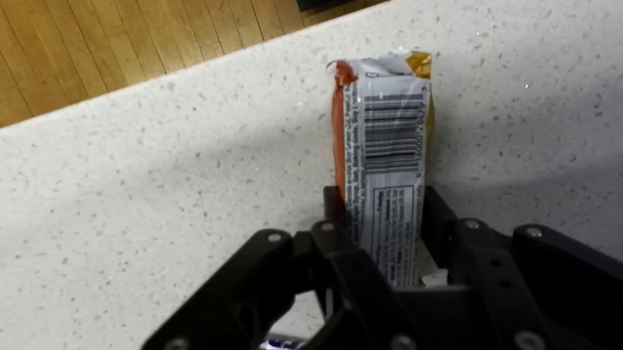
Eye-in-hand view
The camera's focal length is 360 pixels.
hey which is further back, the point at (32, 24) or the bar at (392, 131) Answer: The point at (32, 24) sits farther back.
